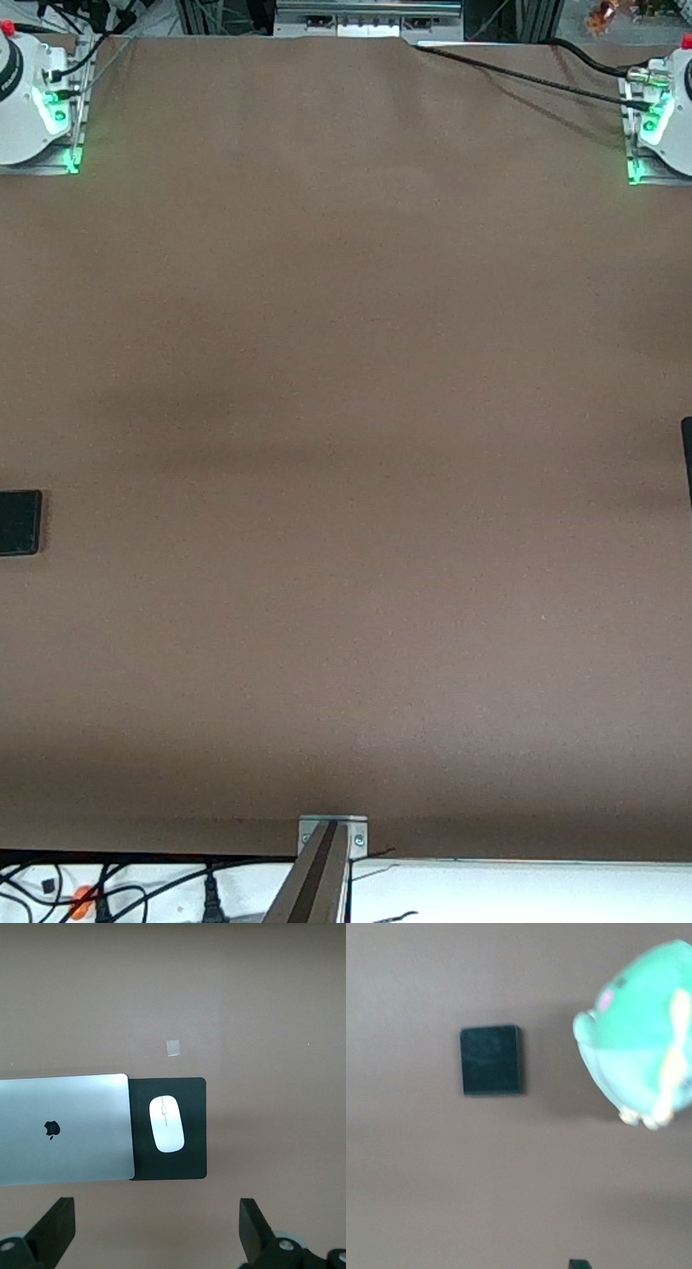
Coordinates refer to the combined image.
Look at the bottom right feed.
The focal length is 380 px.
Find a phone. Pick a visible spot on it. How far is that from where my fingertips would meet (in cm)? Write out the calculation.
Where the fingertips would meet: at (460, 1268), depth ≈ 16.4 cm
Phone: at (492, 1059), depth ≈ 45.5 cm
Ahead = object depth − fingertip depth = 45.5 − 16.4 = 29.1 cm
Right of the fingertips ≈ 1.9 cm
Down from the fingertips ≈ -14.6 cm
Straight-line distance = √(ahead² + right² + down²) = √(29.1² + 1.9² + (-14.6)²) = 32.6 cm
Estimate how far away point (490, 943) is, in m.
0.44
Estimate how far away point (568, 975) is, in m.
0.43
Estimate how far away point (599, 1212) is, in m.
0.48
